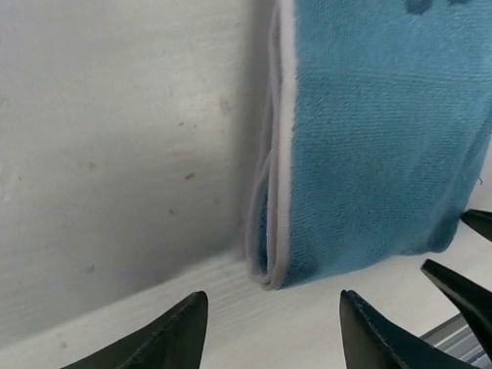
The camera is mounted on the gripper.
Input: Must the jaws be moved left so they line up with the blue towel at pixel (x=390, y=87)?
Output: No
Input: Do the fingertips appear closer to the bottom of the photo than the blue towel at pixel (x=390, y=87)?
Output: Yes
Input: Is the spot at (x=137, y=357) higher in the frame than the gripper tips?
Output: No
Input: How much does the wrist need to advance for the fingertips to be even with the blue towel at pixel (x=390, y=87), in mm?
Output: 55
